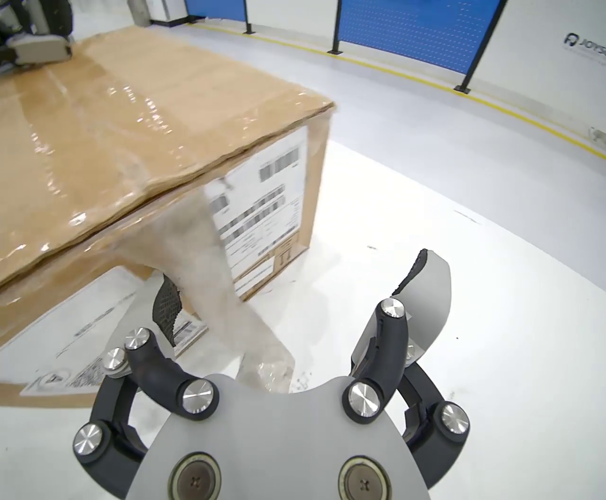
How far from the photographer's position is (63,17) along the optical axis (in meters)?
0.242

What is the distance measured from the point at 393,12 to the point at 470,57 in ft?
2.645

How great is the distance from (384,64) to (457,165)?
5.348 ft

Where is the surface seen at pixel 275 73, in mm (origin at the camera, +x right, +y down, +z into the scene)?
(-111, -1598, 2069)

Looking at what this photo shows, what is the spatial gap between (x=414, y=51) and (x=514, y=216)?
6.266 ft

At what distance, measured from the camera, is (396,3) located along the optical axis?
1.837 m

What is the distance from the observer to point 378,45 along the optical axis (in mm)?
2155

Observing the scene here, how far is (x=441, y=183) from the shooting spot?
1262mm

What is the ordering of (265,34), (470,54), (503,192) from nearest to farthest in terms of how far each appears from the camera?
(503,192) < (470,54) < (265,34)

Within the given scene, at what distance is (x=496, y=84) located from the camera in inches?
69.65

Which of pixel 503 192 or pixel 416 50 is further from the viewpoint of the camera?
pixel 416 50

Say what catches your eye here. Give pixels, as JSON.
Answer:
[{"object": "white shipping label", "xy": [264, 203]}, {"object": "box", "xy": [119, 142]}]

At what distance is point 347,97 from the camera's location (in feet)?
5.965

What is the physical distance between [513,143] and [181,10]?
443.9 centimetres

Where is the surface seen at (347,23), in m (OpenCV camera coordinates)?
(0.630, -2.285, 2.190)

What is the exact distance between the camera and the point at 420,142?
1479 mm

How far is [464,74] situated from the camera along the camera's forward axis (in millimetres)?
1884

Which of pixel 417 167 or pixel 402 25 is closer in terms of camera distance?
pixel 417 167
